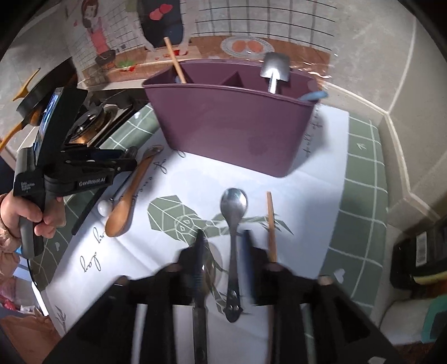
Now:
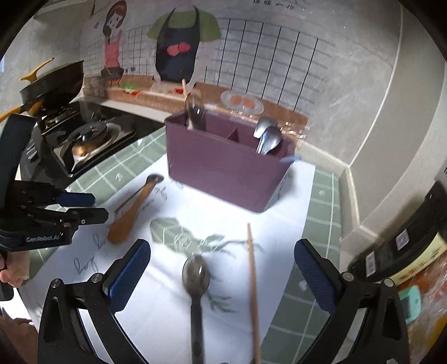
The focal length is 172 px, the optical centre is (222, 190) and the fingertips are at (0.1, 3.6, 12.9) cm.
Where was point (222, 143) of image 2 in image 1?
[220, 91]
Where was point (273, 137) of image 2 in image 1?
[284, 71]
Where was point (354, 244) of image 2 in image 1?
[403, 217]
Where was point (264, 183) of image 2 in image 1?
[284, 133]
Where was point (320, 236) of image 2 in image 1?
[363, 204]
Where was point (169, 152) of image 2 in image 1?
[159, 116]
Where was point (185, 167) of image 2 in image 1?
[182, 130]
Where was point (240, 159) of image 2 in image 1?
[247, 106]
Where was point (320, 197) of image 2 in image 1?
[359, 151]
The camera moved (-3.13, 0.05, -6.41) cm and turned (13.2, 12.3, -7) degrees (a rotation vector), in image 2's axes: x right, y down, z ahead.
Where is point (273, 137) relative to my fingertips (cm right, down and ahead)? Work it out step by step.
Match in image 1: (284, 71)
Lens distortion: too large to triangulate
Depth by eye: about 24.2 cm
Right of the camera: about 7.6 cm
Down from the camera: about -7.9 cm
From the fingertips = (right, down, depth) - fingertips = (7.6, -7.9, 24.2) - (0.1, 3.6, 12.9) = (7.5, -11.5, 11.3) cm
Between the fingers? no
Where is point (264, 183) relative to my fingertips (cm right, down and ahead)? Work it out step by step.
Match in image 1: (284, 133)
Lens distortion: too large to triangulate
Depth by eye: about 22.7 cm
Right of the camera = (x - centre x) * depth / focal length = (264 - 222) * 22.7 / 172 = 5.5 cm
Down from the camera = (y - centre y) * depth / focal length = (183 - 190) * 22.7 / 172 = -0.9 cm
From the fingertips = (right, down, depth) - fingertips = (5.5, -0.9, 22.7) - (0.1, 3.6, 12.9) = (5.4, -4.5, 9.8) cm
Between the fingers? no
